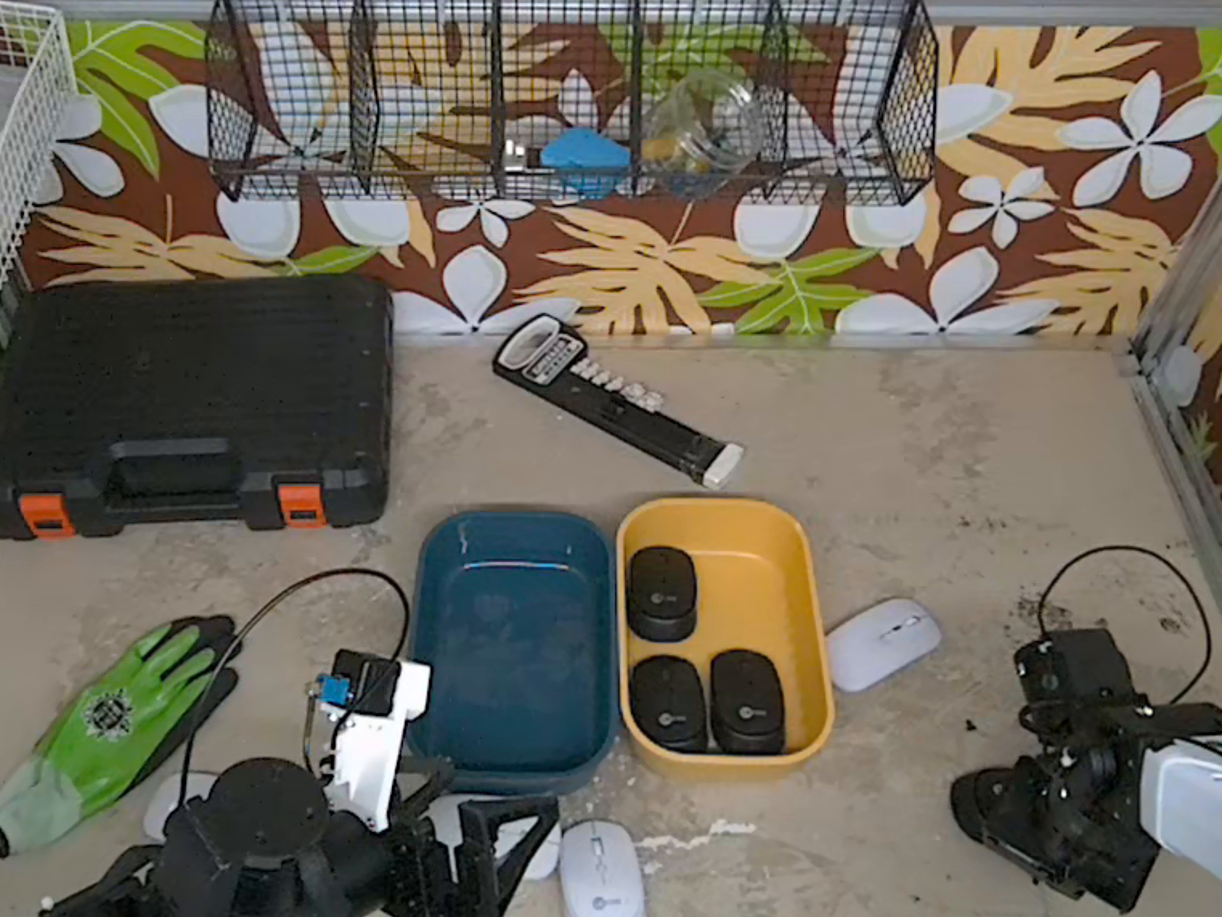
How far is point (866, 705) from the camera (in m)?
0.971
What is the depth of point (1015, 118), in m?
1.058
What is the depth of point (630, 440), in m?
1.143
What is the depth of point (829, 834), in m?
0.901
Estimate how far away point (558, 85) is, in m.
0.998
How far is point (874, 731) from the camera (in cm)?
95.6
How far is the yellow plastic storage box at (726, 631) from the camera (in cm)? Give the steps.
Actual size ≈ 23.3 cm
Opposite edges: (720, 493), (731, 769)
Apparent size = sqrt((731 - 720)^2 + (769 - 493)^2) = 276 px
Focal length ≈ 1180 px
Distance from the camera = focal length * actual size / apparent size = 1180 * 23.3 / 276 = 99.6 cm
